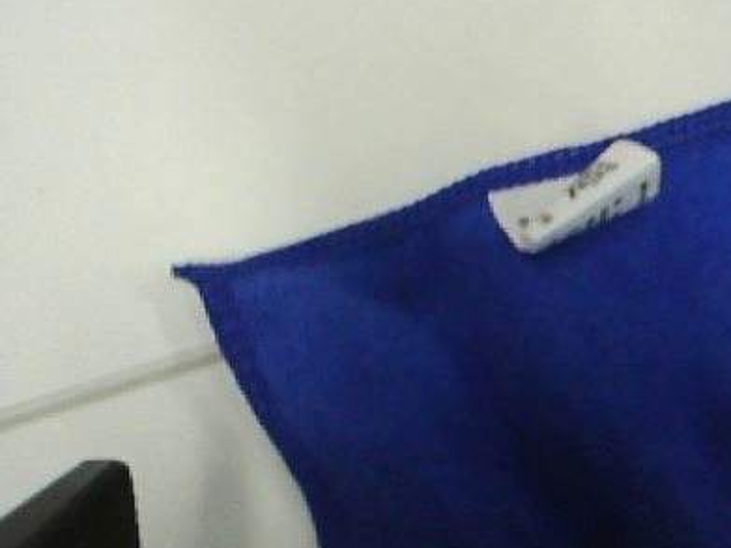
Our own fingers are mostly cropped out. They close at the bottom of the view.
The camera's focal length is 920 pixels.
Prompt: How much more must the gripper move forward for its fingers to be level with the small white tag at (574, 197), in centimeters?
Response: Along the tool axis, the small white tag at (574, 197) sits beyond the tool tip by 6.8 centimeters.

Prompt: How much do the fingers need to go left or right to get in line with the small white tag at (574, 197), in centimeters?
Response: Seen from the wrist camera, the small white tag at (574, 197) is offset from the fingertips by 2.6 centimeters right.

